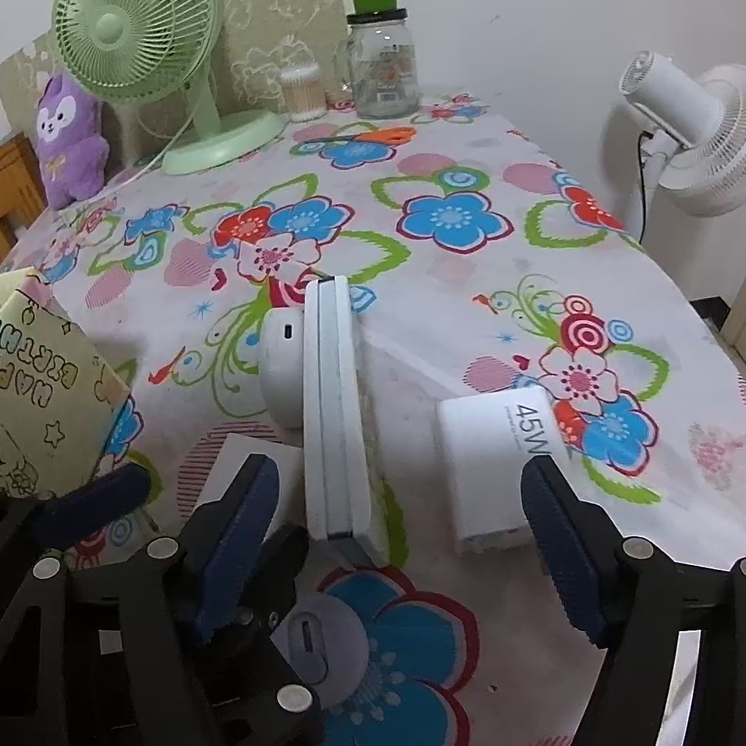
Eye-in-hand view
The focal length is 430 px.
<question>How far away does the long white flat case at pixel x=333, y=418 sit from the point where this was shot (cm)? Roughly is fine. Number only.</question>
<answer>14</answer>
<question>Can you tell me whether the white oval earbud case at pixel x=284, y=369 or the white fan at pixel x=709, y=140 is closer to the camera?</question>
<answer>white oval earbud case</answer>
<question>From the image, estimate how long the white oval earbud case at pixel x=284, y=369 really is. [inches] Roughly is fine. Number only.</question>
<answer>2</answer>
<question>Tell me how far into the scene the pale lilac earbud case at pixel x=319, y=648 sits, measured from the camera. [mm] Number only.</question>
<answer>118</answer>
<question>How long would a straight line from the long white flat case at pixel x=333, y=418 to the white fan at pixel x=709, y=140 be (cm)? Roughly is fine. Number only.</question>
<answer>67</answer>
